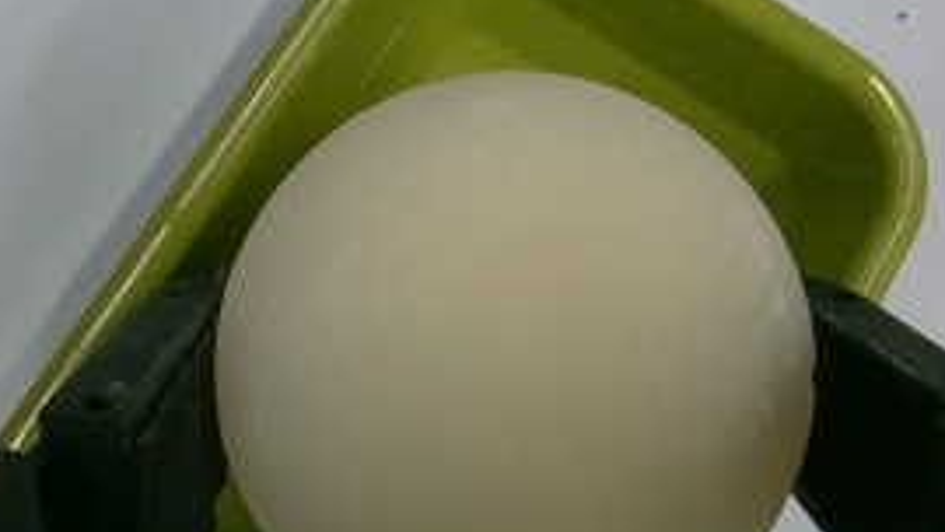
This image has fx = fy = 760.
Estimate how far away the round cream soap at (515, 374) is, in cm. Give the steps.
True size ~ 6.2 cm
Opposite edges: (218, 374), (810, 374)
Apparent size = 810 - 218 = 592 px
Distance = focal length * true size / apparent size = 760 * 6.2 / 592 = 8.0 cm
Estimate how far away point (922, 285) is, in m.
0.148
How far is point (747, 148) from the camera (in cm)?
13.3
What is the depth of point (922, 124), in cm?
15.2
